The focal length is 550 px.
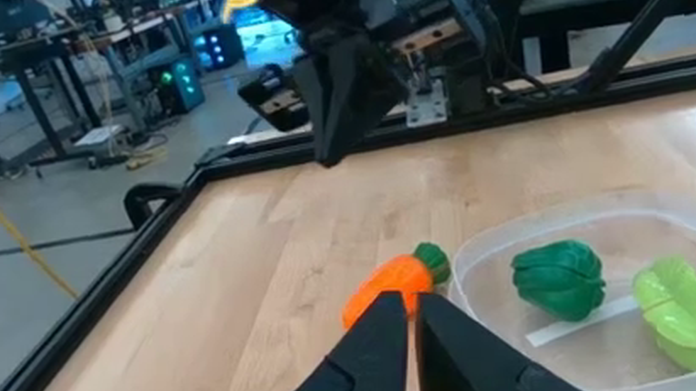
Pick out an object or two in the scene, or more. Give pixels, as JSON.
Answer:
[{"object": "carrot", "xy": [393, 283]}]

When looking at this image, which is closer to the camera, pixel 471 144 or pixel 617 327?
pixel 617 327

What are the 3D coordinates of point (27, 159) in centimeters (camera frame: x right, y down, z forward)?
(-228.4, -25.0, 397.5)

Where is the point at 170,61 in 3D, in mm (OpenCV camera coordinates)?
(-1280, -961, 4041)

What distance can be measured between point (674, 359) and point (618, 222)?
16.9 centimetres

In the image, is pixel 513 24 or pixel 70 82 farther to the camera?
pixel 70 82

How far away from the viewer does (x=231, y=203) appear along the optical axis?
2.201ft

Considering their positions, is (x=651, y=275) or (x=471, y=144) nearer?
(x=651, y=275)

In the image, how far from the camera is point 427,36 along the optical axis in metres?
0.35

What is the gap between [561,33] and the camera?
974 millimetres

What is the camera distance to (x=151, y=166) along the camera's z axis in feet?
11.14

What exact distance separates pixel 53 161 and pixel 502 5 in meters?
3.78

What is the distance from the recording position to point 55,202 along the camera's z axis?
3.27m

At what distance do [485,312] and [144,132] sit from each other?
3847 mm

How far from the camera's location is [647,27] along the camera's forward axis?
0.60 metres

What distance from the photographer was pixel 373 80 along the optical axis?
37.0 cm

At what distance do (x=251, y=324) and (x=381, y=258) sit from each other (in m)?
0.12

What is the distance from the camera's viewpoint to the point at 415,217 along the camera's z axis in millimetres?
521
